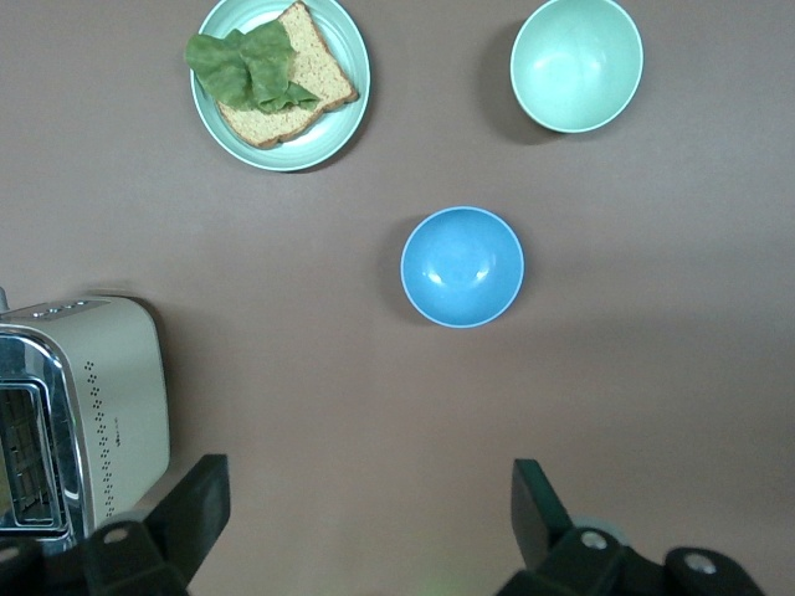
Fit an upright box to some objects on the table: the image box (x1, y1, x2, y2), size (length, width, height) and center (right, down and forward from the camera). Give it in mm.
- blue bowl: [401, 206, 524, 328], [135, 132, 45], [74, -37, 563] mm

